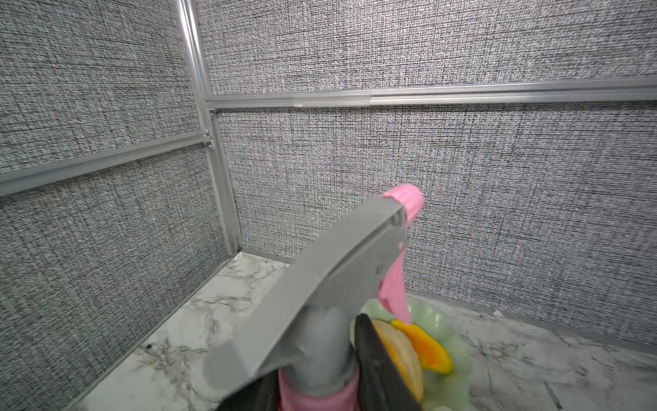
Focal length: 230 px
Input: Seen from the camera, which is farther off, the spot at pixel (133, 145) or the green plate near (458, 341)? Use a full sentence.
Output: Of the spot at pixel (133, 145) and the green plate near (458, 341), the one with the larger depth is the spot at pixel (133, 145).
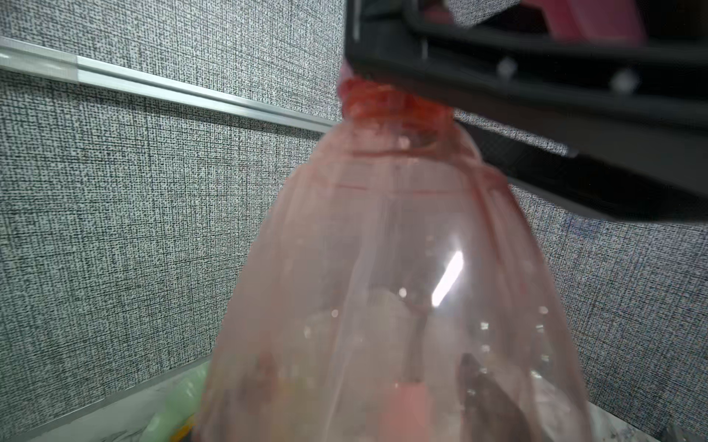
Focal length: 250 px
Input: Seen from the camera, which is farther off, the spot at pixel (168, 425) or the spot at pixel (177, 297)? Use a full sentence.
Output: Of the spot at pixel (168, 425) and the spot at pixel (177, 297), the one with the larger depth is the spot at pixel (177, 297).
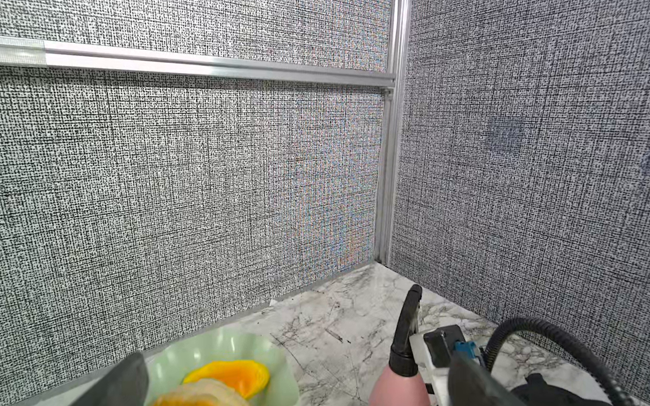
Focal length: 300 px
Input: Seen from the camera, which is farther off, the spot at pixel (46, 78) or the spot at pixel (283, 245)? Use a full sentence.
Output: Of the spot at pixel (46, 78) and the spot at pixel (283, 245), the one with the larger depth is the spot at pixel (283, 245).
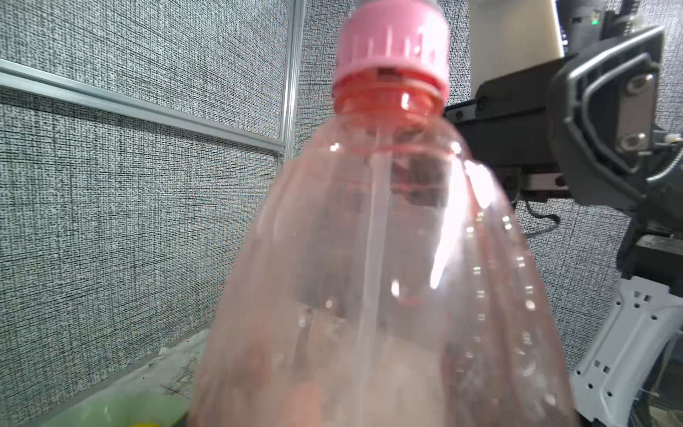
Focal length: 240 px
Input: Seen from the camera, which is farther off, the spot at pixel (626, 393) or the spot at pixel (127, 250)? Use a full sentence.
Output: Of the spot at pixel (626, 393) and the spot at pixel (127, 250), the one with the larger depth is the spot at pixel (127, 250).
